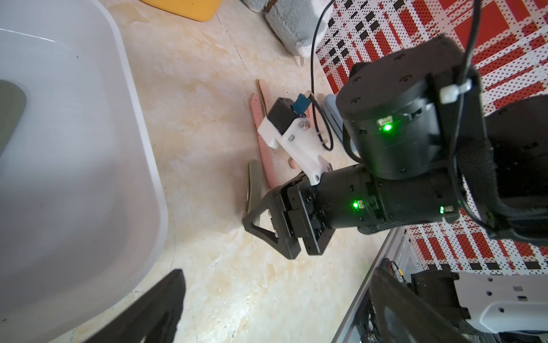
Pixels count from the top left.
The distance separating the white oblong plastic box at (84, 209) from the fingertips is 0.18 m.
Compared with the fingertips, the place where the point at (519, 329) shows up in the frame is lower.
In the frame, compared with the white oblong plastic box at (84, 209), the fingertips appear lower.
